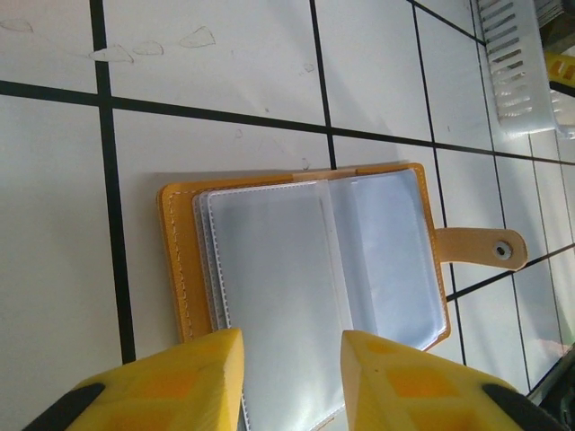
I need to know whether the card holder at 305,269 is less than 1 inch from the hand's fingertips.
no
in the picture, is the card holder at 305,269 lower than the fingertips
no
